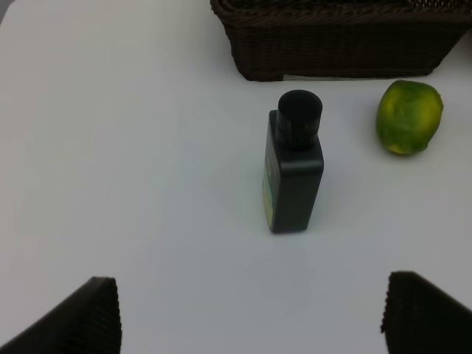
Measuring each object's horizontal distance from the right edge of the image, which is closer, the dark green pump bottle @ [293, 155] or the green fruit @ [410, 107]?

The green fruit

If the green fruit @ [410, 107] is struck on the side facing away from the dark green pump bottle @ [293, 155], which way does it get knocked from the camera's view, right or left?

Left

